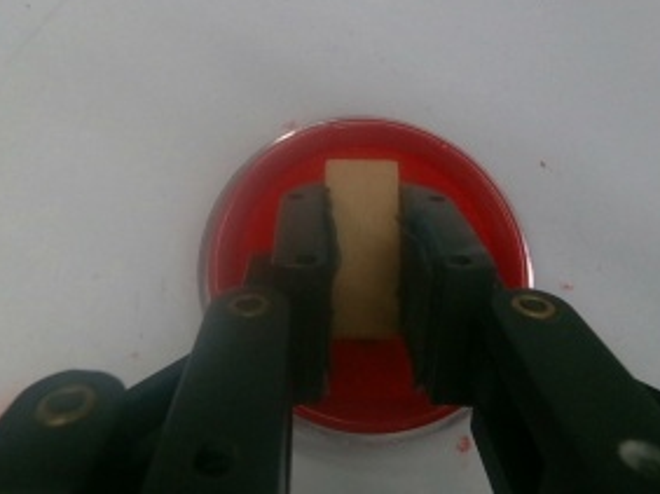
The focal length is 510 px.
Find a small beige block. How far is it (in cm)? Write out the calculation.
Position in the image: (363, 244)
Opposite edges: (362, 160), (362, 338)
Apparent size = 338 − 160 = 178 px
Actual size ≈ 3.5 cm
Distance = focal length × actual size ÷ apparent size = 510 × 3.5 ÷ 178 = 10.0 cm
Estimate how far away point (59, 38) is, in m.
0.154
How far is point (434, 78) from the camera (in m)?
0.154
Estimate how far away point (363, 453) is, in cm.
12.0
